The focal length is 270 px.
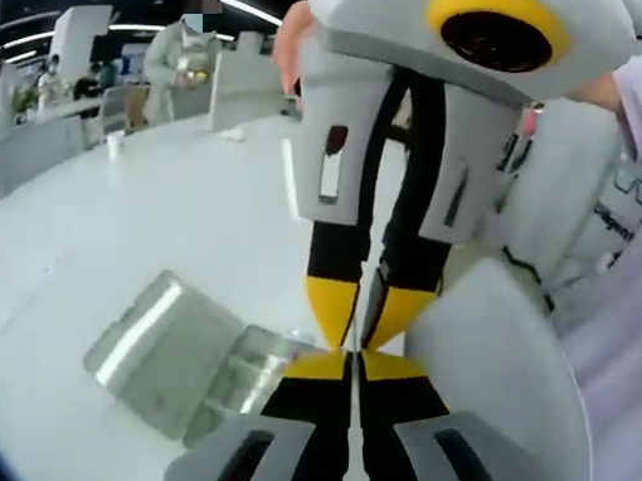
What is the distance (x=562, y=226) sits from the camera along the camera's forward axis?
1.538m

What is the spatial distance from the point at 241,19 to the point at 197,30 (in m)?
3.881

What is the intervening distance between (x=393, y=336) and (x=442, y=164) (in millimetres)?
79

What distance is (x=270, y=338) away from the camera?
0.269 m

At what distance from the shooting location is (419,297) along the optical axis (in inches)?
4.18

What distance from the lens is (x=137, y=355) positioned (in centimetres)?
19.8

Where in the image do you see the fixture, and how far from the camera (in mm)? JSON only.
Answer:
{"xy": [175, 353], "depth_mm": 222}

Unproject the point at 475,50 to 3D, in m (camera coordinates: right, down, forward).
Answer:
(0.032, -0.041, 0.039)

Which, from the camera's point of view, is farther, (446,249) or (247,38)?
(247,38)

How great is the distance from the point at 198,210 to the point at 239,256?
0.587ft

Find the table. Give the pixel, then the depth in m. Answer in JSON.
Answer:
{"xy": [126, 232], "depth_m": 0.422}

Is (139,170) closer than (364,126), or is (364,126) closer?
(364,126)

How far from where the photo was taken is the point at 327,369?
89mm

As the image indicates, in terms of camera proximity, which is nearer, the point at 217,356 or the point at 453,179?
the point at 453,179

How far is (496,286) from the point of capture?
26.2cm

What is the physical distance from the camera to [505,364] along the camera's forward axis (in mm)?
211

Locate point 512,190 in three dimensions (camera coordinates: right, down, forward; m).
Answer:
(1.993, -0.525, 2.246)

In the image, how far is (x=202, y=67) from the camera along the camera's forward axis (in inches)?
46.60
